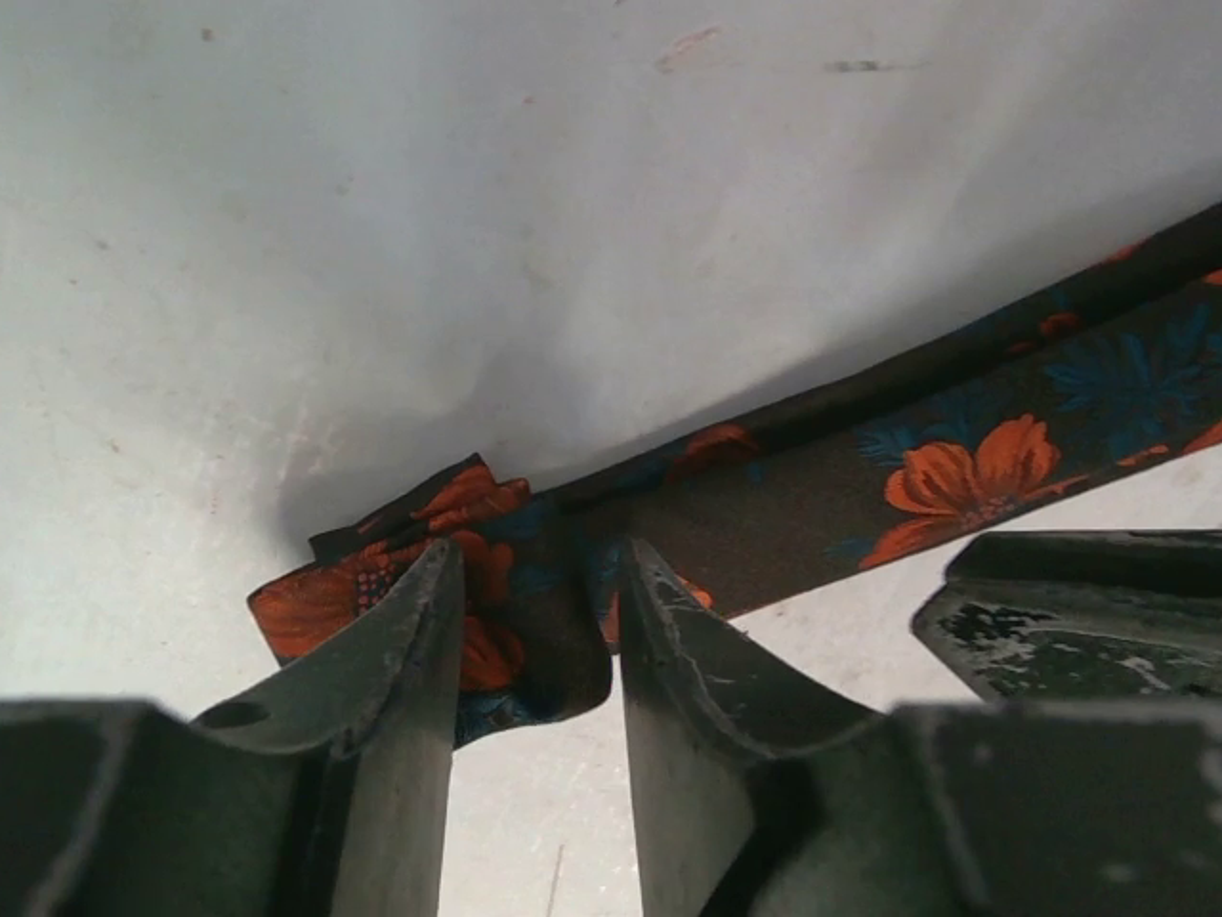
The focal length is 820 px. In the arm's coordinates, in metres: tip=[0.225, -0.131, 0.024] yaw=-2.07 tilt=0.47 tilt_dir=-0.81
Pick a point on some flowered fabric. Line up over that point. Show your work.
Flowered fabric: pixel (1190, 342)
Spot straight below the gripper: (537, 535)
Offset right in the image ≈ 0.125 m
Offset up in the image ≈ 0.033 m
Image right, in the arm's axes = (cos(yaw), sin(yaw)) = (cos(-2.07), sin(-2.07)) = (-0.479, -0.878)
Image up, in the arm's axes = (-sin(yaw), cos(yaw)) = (0.878, -0.479)
Move = offset right × image right + offset up × image up = 0.125 × (-0.479, -0.878) + 0.033 × (0.878, -0.479) = (-0.031, -0.126) m
New position = tip + move = (0.225, -0.131) + (-0.031, -0.126) = (0.194, -0.257) m
Length of the move = √((-0.031)² + (-0.126)²) = 0.130 m
Already lined up (within 0.02 m)? 0.130 ≥ 0.02, so no
